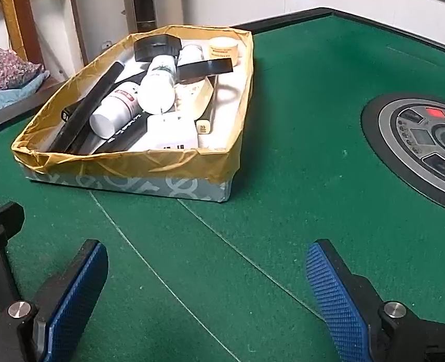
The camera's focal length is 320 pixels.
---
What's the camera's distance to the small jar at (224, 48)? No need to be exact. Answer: 38 centimetres.
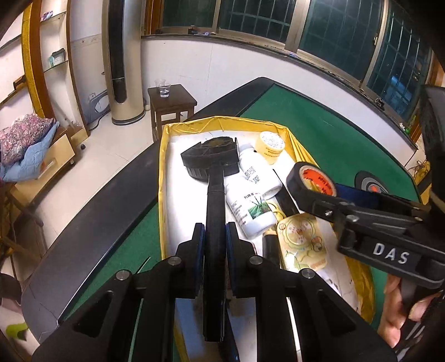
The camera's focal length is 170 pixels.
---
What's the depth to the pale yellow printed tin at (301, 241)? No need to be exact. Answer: 14 centimetres.
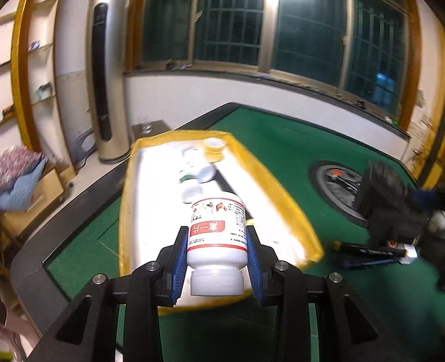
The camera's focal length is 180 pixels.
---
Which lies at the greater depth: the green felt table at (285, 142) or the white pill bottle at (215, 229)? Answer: The green felt table.
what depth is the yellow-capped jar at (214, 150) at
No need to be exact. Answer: 32 centimetres.
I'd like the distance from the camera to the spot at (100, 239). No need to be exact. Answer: 18 centimetres.
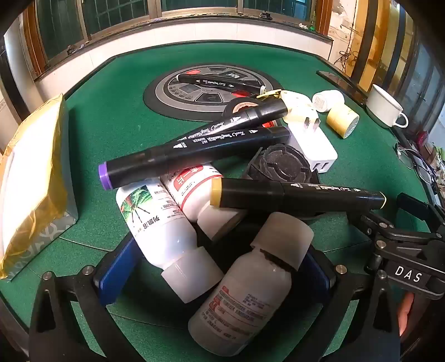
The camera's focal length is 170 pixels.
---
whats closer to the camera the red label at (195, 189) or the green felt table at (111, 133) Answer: The red label.
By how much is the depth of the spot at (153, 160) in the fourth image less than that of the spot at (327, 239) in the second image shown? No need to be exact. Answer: 6 centimetres.
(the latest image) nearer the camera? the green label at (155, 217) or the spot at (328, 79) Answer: The green label at (155, 217).
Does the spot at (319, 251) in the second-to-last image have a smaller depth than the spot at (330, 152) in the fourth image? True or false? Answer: False.
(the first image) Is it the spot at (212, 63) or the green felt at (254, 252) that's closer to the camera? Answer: The green felt at (254, 252).
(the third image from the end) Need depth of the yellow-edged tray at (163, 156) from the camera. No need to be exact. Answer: 17 centimetres.
